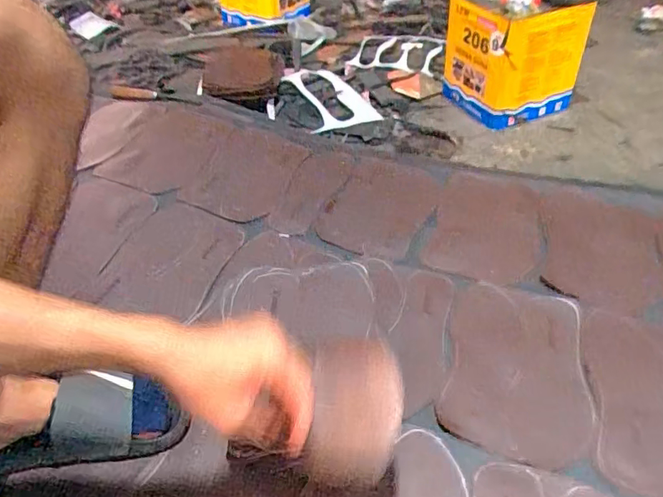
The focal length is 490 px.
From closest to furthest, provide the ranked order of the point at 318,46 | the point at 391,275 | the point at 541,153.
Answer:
1. the point at 391,275
2. the point at 541,153
3. the point at 318,46

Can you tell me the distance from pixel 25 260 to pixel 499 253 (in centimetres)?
63.4

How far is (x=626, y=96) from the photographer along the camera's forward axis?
4.492ft

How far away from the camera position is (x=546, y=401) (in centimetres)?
57.4

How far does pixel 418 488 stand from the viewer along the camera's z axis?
50.6 centimetres

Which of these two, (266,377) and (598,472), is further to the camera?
(598,472)

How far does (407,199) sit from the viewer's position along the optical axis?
2.966ft

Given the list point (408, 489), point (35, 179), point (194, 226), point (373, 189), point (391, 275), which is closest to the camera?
point (35, 179)

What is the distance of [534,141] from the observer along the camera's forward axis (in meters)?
1.138

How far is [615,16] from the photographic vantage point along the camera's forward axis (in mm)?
1824

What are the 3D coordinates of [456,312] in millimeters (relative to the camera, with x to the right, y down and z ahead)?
(177, 90, 688)

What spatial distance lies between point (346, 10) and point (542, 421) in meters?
1.840

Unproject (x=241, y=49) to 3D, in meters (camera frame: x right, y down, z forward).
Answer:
(-0.289, -0.642, 1.579)

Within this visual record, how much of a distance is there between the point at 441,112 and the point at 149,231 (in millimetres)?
760

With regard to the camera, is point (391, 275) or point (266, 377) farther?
point (391, 275)

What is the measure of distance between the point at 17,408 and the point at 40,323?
208 mm

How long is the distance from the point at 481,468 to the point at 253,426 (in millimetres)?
277

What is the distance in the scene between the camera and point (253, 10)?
1.714m

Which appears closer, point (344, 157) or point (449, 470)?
point (449, 470)

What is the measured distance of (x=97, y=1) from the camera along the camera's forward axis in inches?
78.58

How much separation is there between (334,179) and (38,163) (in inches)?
23.16

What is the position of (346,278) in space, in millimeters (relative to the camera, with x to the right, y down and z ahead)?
(21, 40, 662)

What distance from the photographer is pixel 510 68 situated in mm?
1046
